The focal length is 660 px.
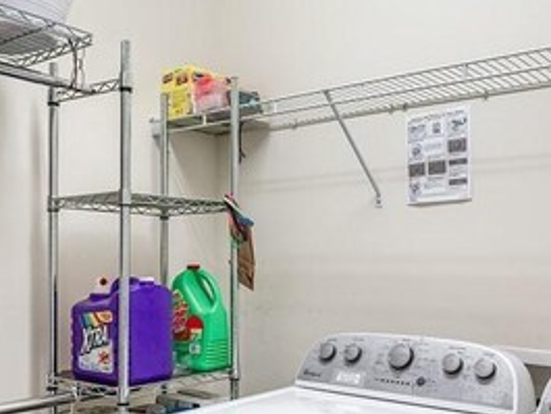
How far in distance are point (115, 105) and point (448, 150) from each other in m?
1.12

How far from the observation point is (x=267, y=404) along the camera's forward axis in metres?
1.61

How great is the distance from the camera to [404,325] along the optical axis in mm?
2037

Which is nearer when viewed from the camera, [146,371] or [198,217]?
[146,371]

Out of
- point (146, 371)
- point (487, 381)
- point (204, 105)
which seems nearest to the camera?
point (487, 381)

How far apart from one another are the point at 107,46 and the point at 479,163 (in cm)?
129

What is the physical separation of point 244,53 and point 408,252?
1.06 metres

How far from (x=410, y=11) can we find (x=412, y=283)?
86cm

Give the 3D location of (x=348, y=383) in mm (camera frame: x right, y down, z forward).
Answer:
(198, 482, 1743)

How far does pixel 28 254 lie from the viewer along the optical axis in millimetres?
2021

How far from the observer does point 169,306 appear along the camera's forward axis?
1.96 m

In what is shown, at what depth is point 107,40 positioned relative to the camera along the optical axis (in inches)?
90.3

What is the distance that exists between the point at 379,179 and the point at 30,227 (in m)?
1.11

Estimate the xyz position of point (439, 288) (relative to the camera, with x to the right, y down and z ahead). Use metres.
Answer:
(0.50, 0.25, 1.98)

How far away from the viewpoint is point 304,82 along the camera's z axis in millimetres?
2395

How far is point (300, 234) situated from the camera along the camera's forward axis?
7.72 feet

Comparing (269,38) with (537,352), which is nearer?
(537,352)

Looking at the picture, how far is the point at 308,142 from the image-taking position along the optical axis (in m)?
2.36

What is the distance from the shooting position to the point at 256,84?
256 cm

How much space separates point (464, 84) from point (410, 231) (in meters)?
0.47

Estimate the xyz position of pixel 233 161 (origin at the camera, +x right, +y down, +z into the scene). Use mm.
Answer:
(-137, -147, 2216)

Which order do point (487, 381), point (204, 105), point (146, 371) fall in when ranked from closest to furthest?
1. point (487, 381)
2. point (146, 371)
3. point (204, 105)

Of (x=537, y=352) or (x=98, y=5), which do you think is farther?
(x=98, y=5)
